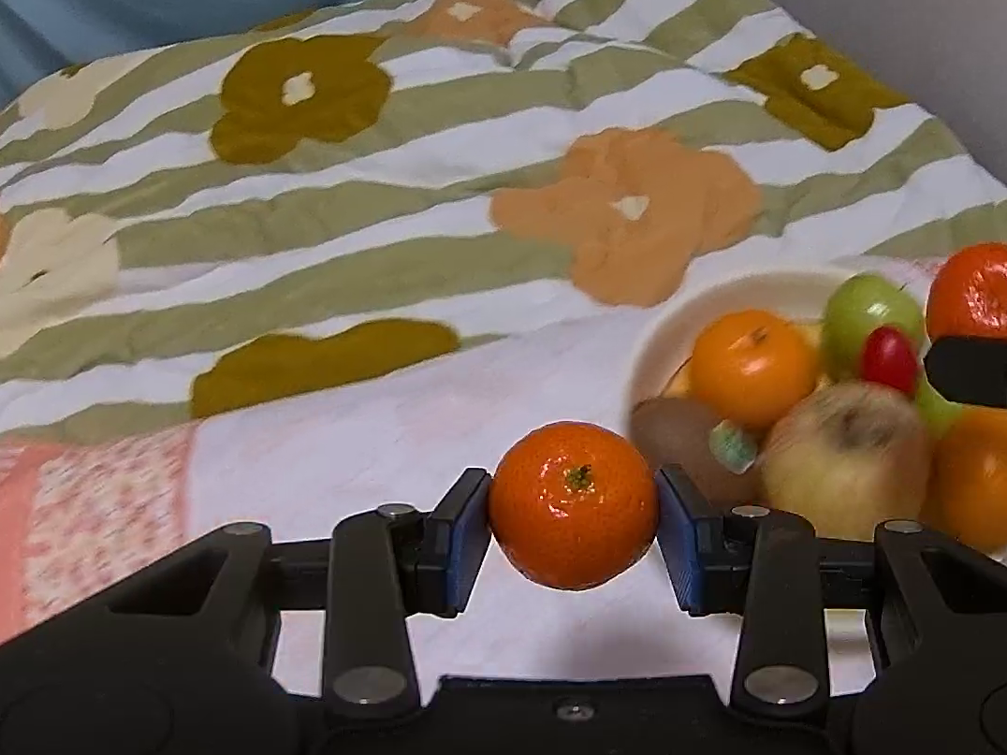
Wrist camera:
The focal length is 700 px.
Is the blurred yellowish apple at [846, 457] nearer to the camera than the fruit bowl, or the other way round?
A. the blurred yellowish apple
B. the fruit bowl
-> A
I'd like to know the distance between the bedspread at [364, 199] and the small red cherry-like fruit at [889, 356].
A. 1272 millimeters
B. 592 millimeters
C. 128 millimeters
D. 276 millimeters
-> B
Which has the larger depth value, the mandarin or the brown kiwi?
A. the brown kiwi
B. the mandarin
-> A
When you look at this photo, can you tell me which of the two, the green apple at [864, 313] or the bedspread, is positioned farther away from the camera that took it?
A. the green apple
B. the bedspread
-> B
